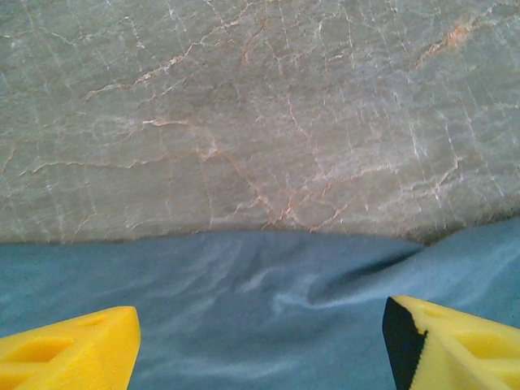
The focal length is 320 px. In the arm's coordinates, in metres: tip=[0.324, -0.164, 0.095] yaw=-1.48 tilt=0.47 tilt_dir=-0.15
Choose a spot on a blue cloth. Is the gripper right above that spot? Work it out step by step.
Blue cloth: at (264, 310)
Spot straight below the gripper: (244, 261)
Gap right in the image ≈ 0.010 m
Gap up in the image ≈ -0.028 m
Image right, in the arm's axes = (cos(yaw), sin(yaw)) = (cos(-1.48), sin(-1.48)) = (0.091, -0.996)
Image up, in the arm's axes = (-sin(yaw), cos(yaw)) = (0.996, 0.091)
Move = gap right * image right + gap up * image up = 0.010 * (0.091, -0.996) + (-0.028) * (0.996, 0.091) = (-0.027, -0.013) m
Target = tip + move = (0.324, -0.164) + (-0.027, -0.013) = (0.297, -0.177) m
Distance to move = sqrt((-0.027)^2 + (-0.013)^2) = 0.030 m
Lined up (within 0.02 m)? 0.030 >= 0.02, so no
